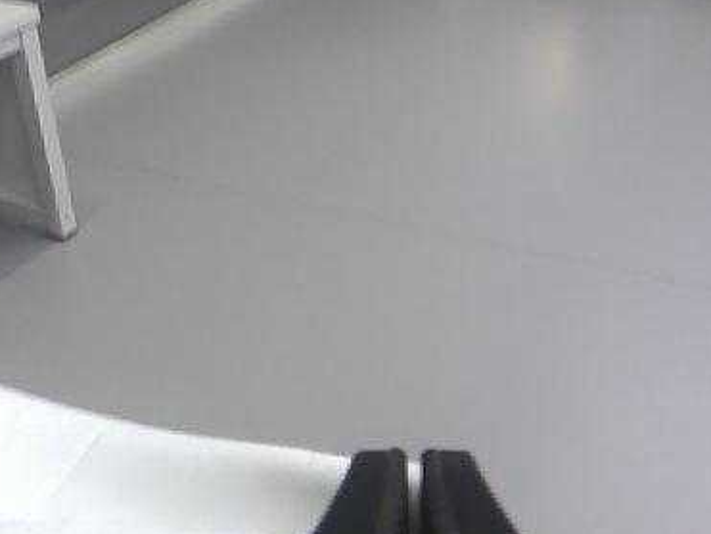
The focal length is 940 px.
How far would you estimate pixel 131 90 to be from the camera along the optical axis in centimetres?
311.0

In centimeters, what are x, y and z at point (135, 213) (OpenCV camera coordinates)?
(-56.4, -13.8, 246.2)

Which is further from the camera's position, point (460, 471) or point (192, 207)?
point (192, 207)

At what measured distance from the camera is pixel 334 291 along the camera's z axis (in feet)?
6.920

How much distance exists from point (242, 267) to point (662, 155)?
1.219 meters

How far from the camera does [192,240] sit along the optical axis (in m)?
2.335

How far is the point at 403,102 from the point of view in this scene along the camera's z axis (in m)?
2.971

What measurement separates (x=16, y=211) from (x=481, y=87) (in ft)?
4.810

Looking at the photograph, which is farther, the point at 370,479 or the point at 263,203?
the point at 263,203

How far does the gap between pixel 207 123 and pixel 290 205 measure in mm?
591

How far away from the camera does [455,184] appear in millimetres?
2509

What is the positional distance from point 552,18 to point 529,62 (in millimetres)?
466

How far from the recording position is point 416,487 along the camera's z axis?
0.108m

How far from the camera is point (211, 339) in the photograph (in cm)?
198.6

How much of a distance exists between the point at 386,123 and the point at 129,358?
1.219m

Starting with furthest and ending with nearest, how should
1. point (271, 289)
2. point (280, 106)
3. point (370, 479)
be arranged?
point (280, 106) > point (271, 289) > point (370, 479)

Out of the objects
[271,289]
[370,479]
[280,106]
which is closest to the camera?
[370,479]

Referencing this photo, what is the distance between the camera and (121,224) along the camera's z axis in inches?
95.31

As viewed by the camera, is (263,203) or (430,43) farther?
(430,43)

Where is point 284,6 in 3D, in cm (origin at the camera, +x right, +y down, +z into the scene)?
(-27.6, -102.0, 373.0)

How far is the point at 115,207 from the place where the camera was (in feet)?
8.190

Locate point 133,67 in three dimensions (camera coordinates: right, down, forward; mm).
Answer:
(-751, -676, 3256)

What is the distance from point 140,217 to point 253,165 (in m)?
0.364
